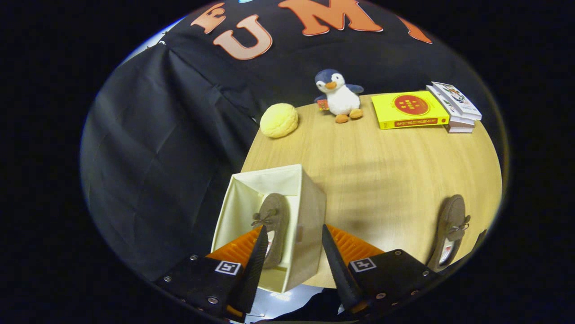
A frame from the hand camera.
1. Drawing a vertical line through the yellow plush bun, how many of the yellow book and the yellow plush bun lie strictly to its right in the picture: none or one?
One.
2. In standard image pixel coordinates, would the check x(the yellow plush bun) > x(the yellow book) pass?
No.
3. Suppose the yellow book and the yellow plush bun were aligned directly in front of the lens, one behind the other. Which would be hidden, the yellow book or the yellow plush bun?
The yellow plush bun.
